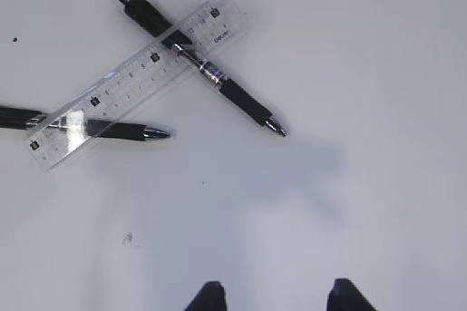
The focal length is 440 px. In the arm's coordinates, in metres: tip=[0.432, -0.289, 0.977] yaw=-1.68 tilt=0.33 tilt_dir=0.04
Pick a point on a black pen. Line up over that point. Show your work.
Black pen: pixel (0, 117)
Spot straight below the gripper: (281, 211)
Gap right in the picture ≈ -0.189 m
Gap up in the picture ≈ 0.064 m
Picture right, in the arm's axes = (cos(yaw), sin(yaw)) = (cos(-1.68), sin(-1.68)) = (-0.109, -0.994)
Picture up, in the arm's axes = (-sin(yaw), cos(yaw)) = (0.994, -0.109)
Move = gap right × picture right + gap up × picture up = -0.189 × (-0.109, -0.994) + 0.064 × (0.994, -0.109) = (0.084, 0.181) m
Goal = tip + move = (0.432, -0.289) + (0.084, 0.181) = (0.516, -0.108) m
Distance to move = √(0.084² + 0.181²) = 0.200 m
Lined up before moving (within 0.02 m)? 0.200 ≥ 0.02, so no
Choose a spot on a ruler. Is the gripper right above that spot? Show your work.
Ruler: pixel (216, 22)
Spot straight below the gripper: (281, 211)
Gap right in the picture ≈ -0.043 m
Gap up in the picture ≈ 0.127 m
Picture right, in the arm's axes = (cos(yaw), sin(yaw)) = (cos(-1.68), sin(-1.68)) = (-0.109, -0.994)
Picture up, in the arm's axes = (-sin(yaw), cos(yaw)) = (0.994, -0.109)
Move = gap right × picture right + gap up × picture up = -0.043 × (-0.109, -0.994) + 0.127 × (0.994, -0.109) = (0.131, 0.029) m
Goal = tip + move = (0.432, -0.289) + (0.131, 0.029) = (0.563, -0.260) m
Distance to move = √(0.131² + 0.029²) = 0.134 m
Lined up (within 0.02 m)? 0.134 ≥ 0.02, so no
